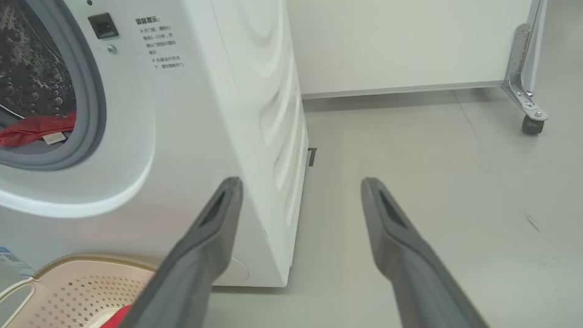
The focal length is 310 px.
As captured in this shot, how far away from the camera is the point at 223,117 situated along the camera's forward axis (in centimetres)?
30.1

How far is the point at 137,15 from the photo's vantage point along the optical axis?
9.79 inches

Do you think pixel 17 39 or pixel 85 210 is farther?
pixel 17 39

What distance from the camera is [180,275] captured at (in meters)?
0.067

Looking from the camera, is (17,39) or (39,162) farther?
(17,39)

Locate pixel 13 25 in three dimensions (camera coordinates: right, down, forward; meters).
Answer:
(-0.552, -0.277, 0.580)

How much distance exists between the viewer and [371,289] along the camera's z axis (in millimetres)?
497

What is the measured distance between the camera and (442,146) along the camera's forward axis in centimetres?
76.4

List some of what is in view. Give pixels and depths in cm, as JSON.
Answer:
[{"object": "grey seal", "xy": [89, 116], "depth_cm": 33.1}, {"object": "basket", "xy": [67, 294], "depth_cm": 48.0}, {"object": "white partition", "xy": [401, 11], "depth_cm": 76.1}]

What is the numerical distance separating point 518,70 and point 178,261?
39.67 inches

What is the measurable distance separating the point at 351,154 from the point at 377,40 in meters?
0.304

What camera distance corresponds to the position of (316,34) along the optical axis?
2.683 ft

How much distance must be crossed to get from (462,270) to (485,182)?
9.43 inches

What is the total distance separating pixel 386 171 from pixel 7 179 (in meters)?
0.707

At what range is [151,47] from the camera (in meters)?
0.264

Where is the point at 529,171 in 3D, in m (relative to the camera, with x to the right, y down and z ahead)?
(0.515, 0.015, 0.649)

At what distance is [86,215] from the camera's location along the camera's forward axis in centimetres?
41.4

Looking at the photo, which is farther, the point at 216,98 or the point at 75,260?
the point at 75,260
